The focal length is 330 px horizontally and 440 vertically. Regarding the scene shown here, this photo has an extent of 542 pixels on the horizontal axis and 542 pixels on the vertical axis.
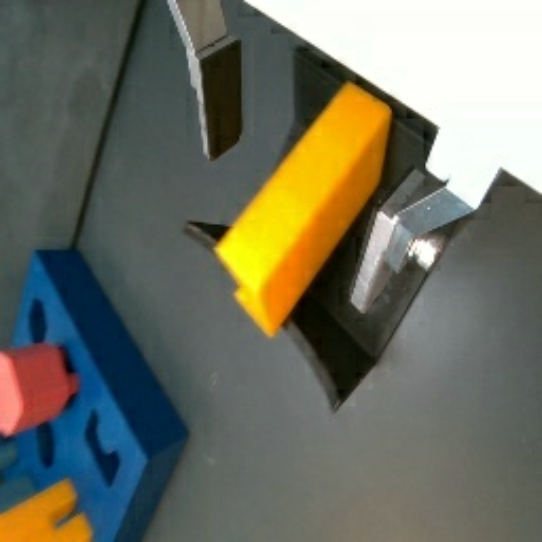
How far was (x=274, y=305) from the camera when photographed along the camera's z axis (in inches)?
6.42

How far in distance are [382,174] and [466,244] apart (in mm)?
57

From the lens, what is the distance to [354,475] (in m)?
0.230

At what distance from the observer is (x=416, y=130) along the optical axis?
17.2cm

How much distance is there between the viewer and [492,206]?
18.5 centimetres

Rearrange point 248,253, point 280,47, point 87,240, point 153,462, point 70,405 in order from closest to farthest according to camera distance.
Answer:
point 248,253 < point 280,47 < point 153,462 < point 70,405 < point 87,240

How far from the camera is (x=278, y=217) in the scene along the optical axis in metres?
0.155

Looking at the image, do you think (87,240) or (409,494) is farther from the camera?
(87,240)

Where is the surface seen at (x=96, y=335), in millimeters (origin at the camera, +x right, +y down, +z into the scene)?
(-168, 47, 330)

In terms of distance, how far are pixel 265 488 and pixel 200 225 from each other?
0.170 metres

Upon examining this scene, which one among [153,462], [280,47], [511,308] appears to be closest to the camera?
[511,308]

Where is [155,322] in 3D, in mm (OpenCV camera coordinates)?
(-110, 38, 334)

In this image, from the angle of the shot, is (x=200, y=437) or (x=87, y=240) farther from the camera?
(x=87, y=240)

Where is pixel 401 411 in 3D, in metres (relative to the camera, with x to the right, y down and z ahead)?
(0.088, 0.067, 0.213)

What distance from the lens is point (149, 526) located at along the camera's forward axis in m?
0.346

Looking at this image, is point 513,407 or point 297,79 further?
point 297,79

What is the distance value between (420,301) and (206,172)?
19.1 cm

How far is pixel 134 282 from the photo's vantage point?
349 millimetres

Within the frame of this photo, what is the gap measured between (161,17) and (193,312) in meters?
0.216

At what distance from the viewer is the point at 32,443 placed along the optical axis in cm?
37.4

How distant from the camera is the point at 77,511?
0.327m

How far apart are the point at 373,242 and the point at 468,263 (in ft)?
0.365

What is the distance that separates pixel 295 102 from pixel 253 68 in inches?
2.30
